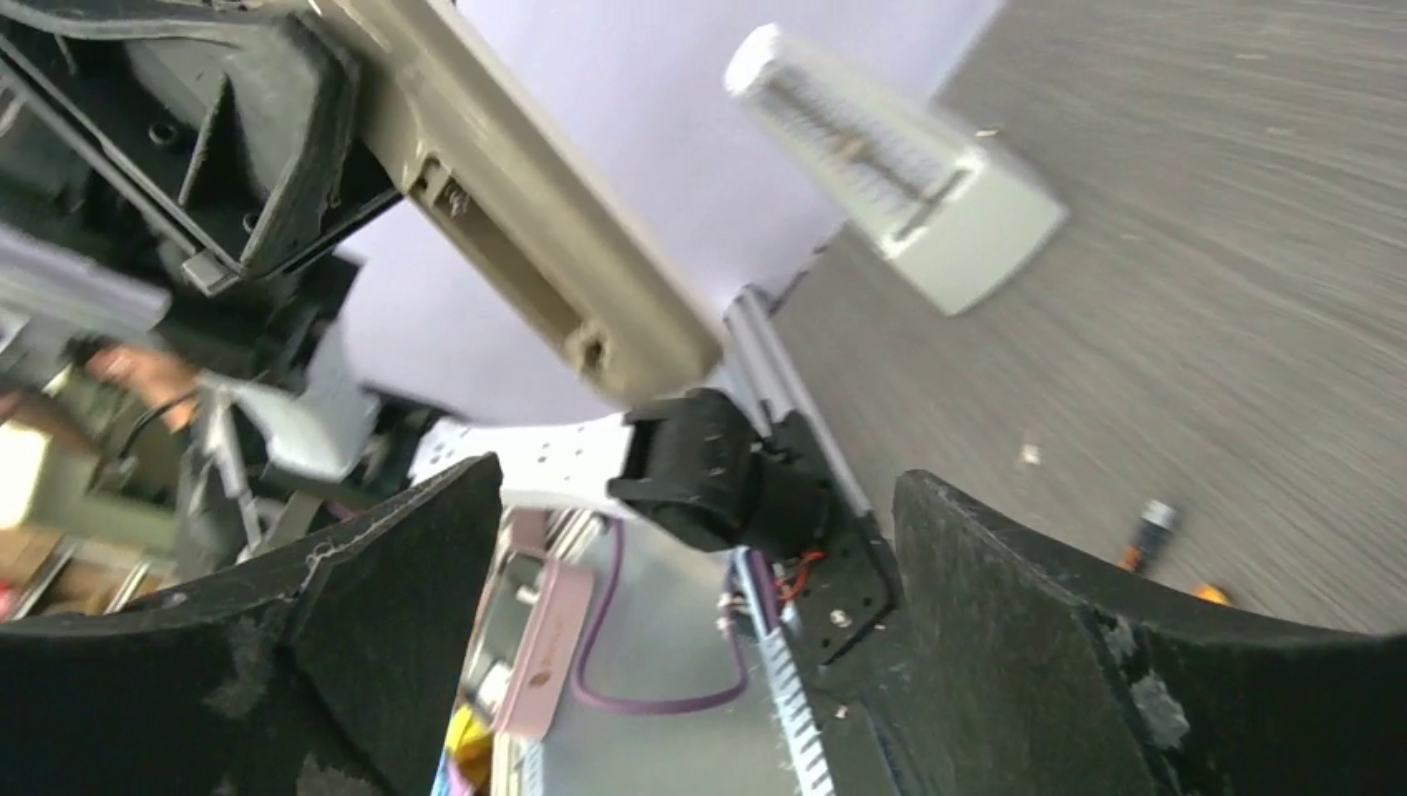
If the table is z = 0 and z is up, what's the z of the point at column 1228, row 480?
0.0 cm
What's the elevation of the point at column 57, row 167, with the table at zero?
41.8 cm
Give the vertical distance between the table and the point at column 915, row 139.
10.0 cm
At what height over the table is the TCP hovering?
24.7 cm
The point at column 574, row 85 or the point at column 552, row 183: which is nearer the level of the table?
the point at column 574, row 85
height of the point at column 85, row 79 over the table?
39.2 cm
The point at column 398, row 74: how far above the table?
32.9 cm
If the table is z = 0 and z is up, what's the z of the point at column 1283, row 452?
0.0 cm
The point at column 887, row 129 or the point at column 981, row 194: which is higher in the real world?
the point at column 887, row 129
